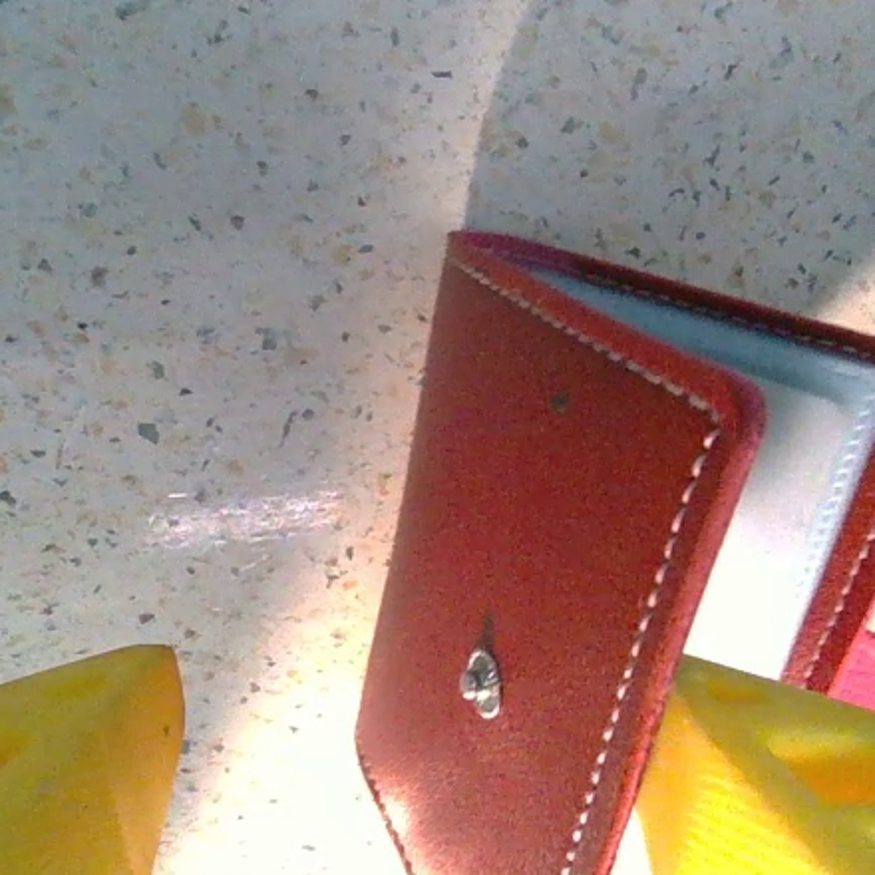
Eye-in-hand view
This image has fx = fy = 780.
> I need the approach-axis distance from the fingertips to the red card holder at (x=547, y=587).
Approximately 10 mm
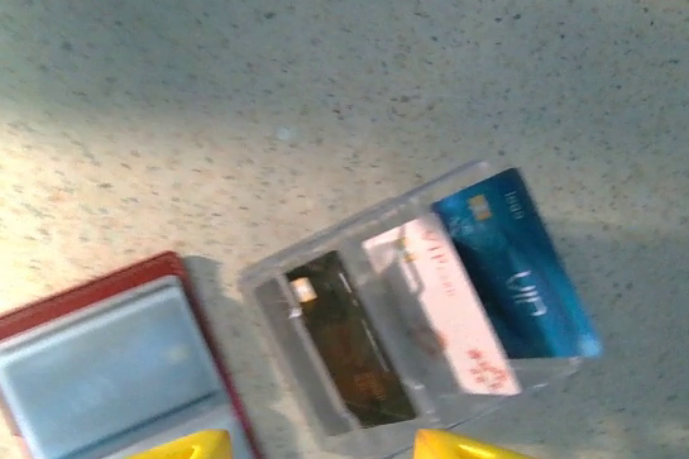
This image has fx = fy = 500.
> I need the approach-axis distance from the fingertips to the card holder at (x=100, y=382).
Approximately 121 mm
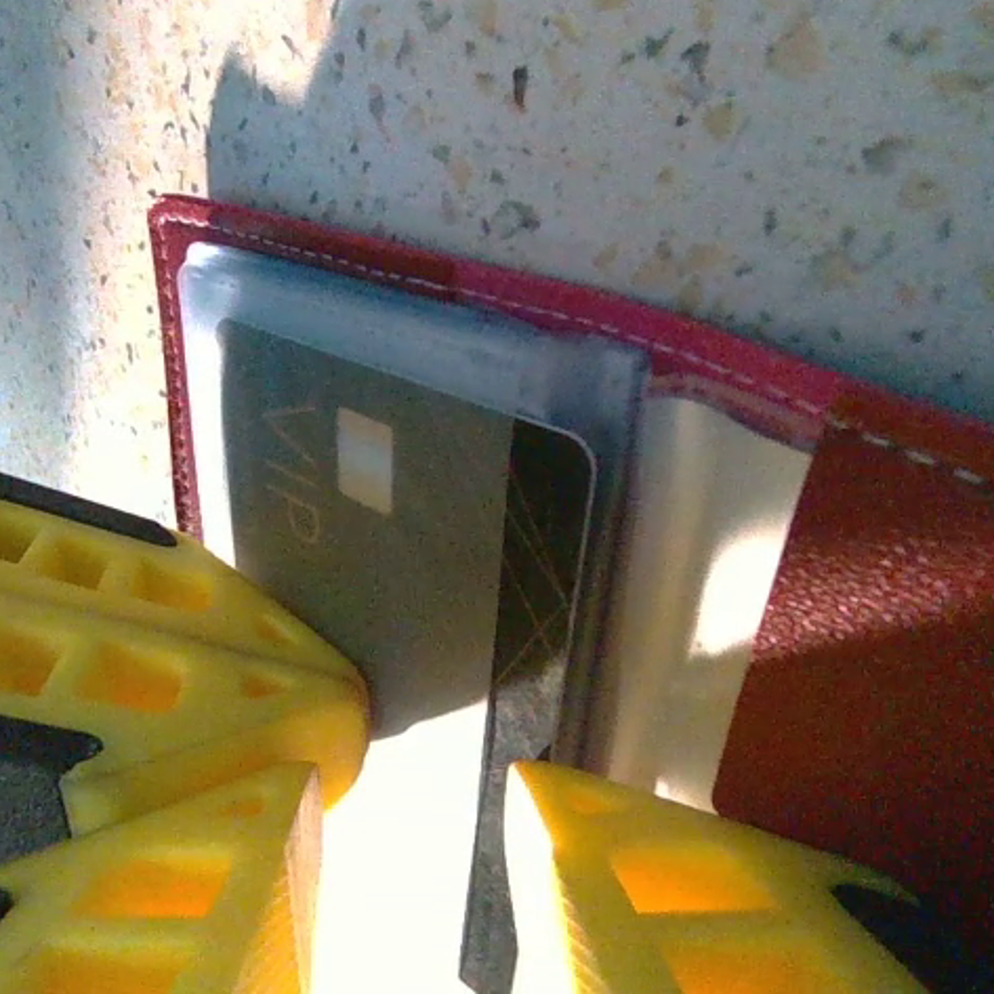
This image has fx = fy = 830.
> I need the approach-axis distance from the fingertips to the VIP card at (x=400, y=532).
Approximately 12 mm
